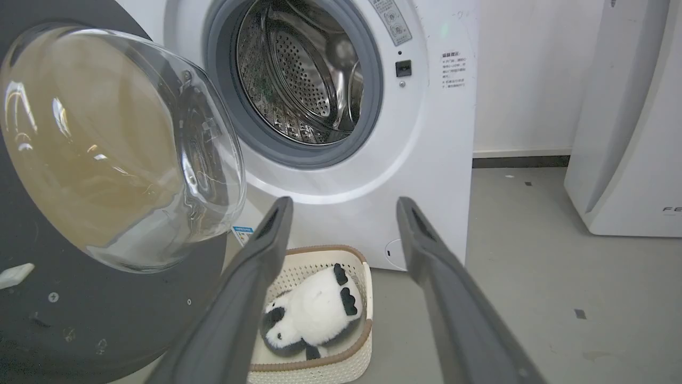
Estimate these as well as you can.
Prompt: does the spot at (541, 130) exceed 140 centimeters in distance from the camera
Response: Nope

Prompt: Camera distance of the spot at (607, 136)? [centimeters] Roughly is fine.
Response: Around 53 centimeters

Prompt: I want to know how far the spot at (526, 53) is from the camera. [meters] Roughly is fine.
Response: Around 0.71 meters

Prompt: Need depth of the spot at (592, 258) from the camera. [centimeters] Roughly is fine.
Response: Around 58 centimeters

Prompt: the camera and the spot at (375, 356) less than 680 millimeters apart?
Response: Yep

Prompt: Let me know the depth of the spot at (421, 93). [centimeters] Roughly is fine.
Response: Around 40 centimeters

